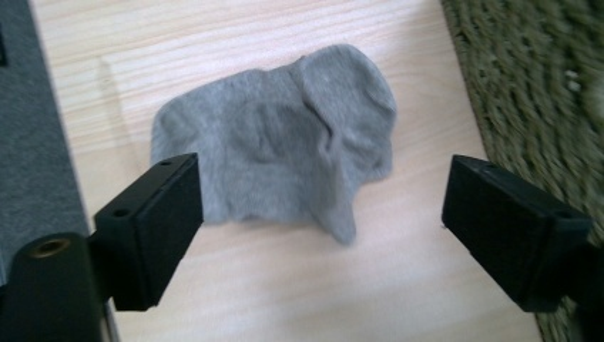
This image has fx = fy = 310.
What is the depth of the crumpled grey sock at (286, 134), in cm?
18.5
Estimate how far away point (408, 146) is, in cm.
18.9
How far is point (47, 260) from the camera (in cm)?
6.0
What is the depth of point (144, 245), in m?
0.069
